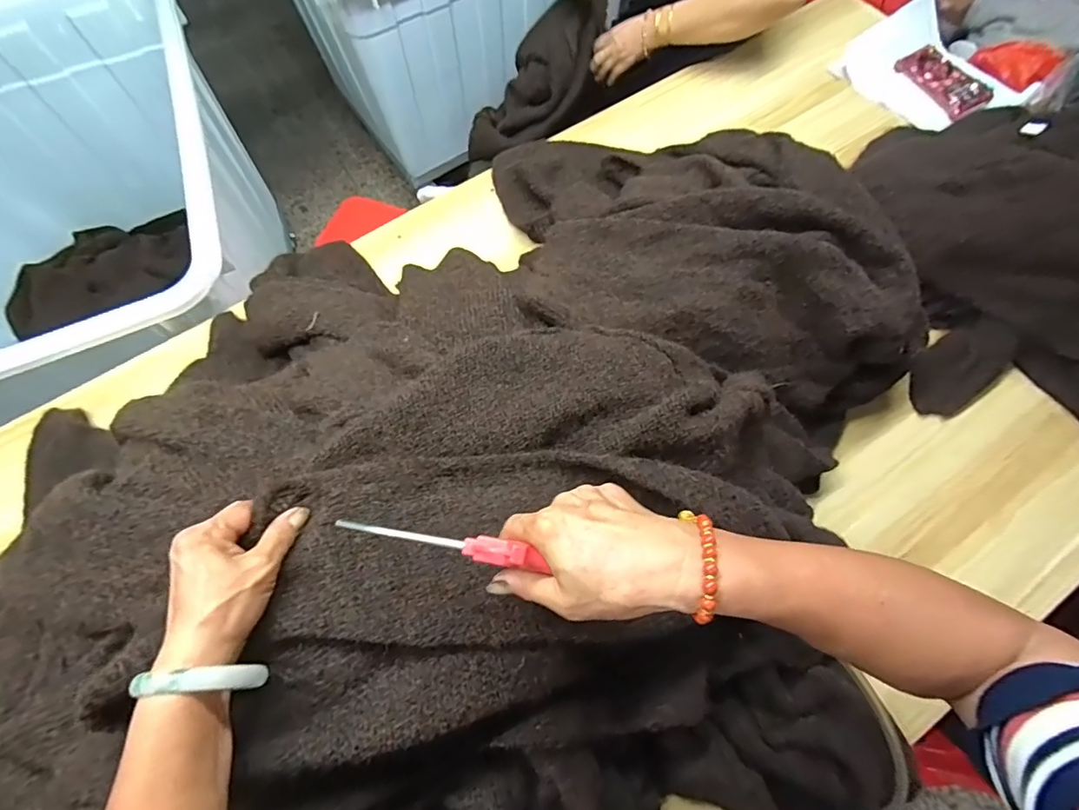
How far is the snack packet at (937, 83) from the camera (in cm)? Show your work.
Opposite edges: (915, 51), (980, 108)
Actual span ≈ 15.8 cm
Span in pixels = sqrt((980 - 915)^2 + (108 - 51)^2) = 86 px
Focal length ≈ 500 px
Depth = focal length * actual span / span in pixels = 500 * 15.8 / 86 = 91.9 cm
